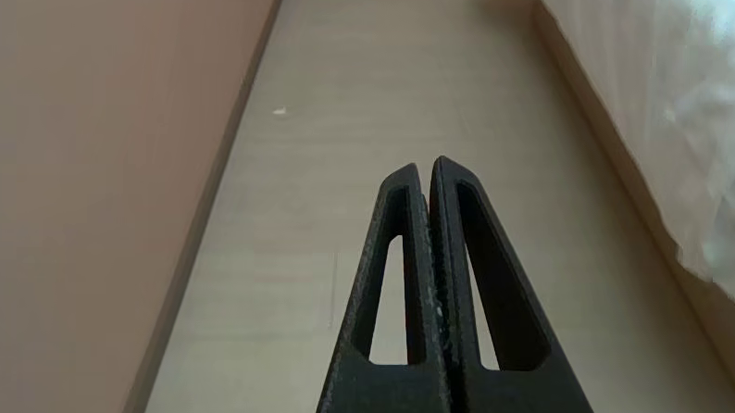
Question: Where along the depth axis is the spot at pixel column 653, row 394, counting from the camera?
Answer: 860 millimeters.

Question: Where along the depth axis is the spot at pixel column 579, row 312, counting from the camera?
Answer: 987 millimeters.

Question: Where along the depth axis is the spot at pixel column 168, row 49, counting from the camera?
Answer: 1013 millimeters.

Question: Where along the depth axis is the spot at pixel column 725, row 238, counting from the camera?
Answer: 558 millimeters.

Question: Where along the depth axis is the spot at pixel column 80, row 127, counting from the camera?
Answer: 712 millimeters.

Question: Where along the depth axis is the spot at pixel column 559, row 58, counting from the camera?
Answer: 1657 millimeters.

